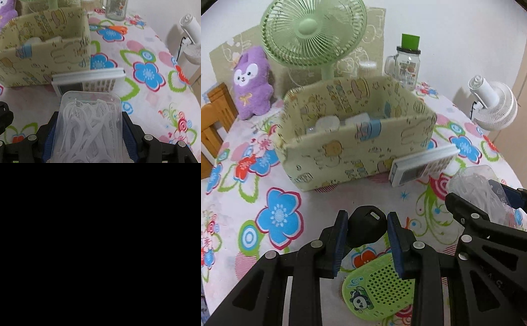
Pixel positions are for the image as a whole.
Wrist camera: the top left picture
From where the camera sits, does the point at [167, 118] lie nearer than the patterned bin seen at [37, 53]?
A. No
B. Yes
A
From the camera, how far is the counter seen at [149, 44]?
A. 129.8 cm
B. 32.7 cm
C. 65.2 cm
B
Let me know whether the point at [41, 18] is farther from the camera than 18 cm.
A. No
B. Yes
B
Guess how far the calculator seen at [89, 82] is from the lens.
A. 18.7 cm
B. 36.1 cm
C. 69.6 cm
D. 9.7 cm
A
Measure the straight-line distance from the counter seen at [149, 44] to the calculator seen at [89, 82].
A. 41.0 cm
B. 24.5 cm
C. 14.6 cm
B
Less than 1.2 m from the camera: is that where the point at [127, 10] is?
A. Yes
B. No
A
